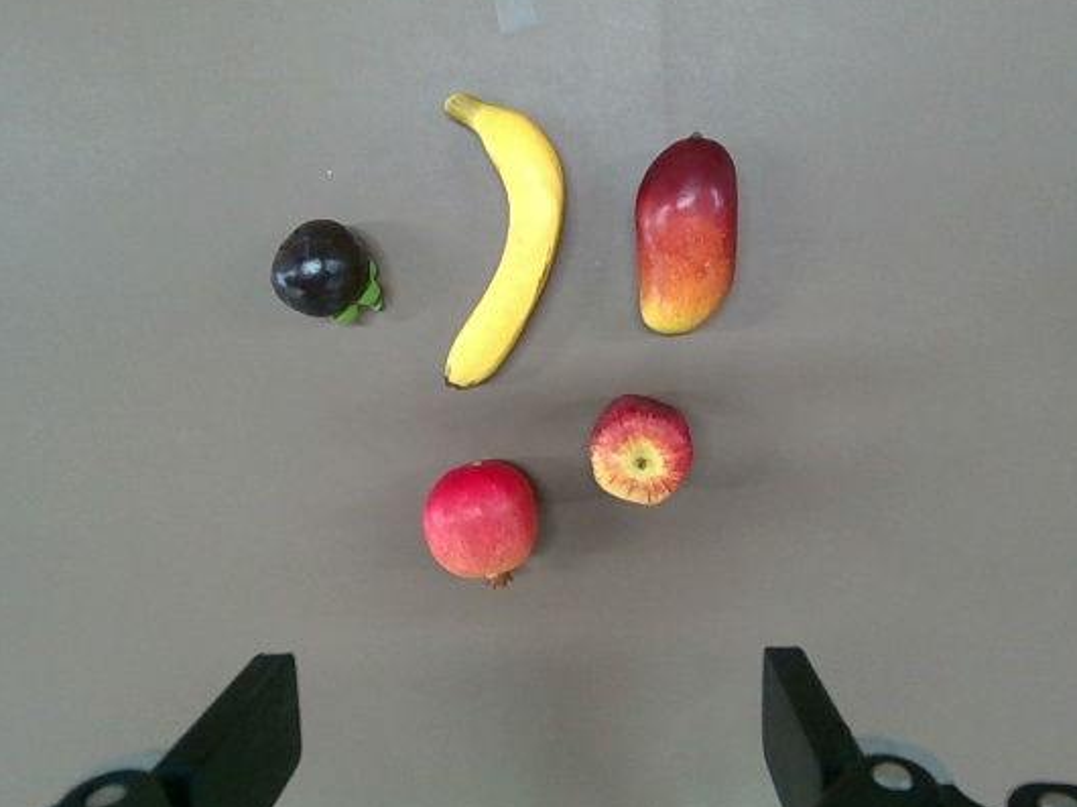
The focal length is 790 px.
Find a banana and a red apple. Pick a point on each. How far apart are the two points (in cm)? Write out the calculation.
Banana: pixel (527, 163), depth ≈ 49.2 cm
Red apple: pixel (641, 448), depth ≈ 49.9 cm
Difference in the image plane ≈ 19.2 cm
Depth difference = 49.9 - 49.2 = 0.7 cm
Straight-line distance = sqrt(difference in the image plane^2 + depth difference^2) = sqrt(19.2^2 + 0.7^2) = 19.2 cm
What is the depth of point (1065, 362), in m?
0.530
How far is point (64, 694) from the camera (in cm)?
62.9
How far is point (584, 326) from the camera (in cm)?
54.3
